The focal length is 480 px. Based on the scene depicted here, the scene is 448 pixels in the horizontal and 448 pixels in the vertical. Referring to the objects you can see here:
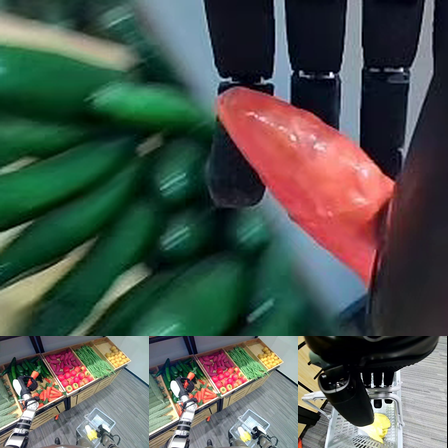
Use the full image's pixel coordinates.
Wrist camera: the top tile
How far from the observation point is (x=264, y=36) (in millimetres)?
133

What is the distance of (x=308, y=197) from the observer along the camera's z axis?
122 millimetres

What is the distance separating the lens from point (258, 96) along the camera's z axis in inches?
4.70

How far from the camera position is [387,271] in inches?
2.92

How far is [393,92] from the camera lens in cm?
14.4

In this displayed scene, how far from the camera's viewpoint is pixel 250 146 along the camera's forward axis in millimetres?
120

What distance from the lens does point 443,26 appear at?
0.168ft

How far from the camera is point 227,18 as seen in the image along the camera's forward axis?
12.9 centimetres

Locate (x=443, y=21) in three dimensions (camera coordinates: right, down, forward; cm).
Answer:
(2.6, -1.7, 5.2)

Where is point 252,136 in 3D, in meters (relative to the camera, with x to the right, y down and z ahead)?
(0.007, -0.007, 0.118)

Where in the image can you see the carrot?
(309, 180)
